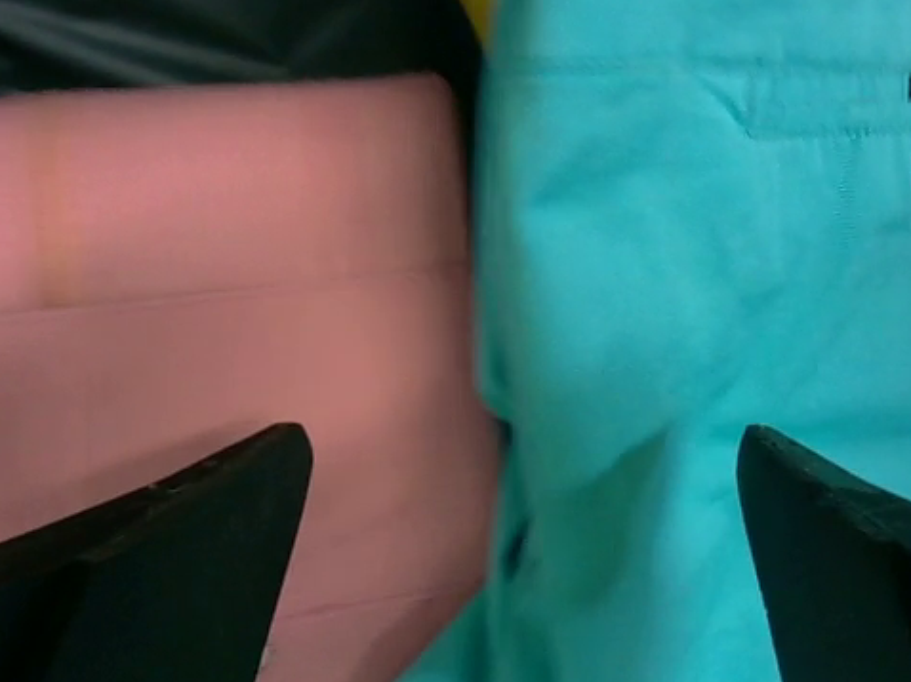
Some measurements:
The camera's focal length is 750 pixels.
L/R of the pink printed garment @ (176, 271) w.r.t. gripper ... Left
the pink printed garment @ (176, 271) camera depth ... 16.9cm
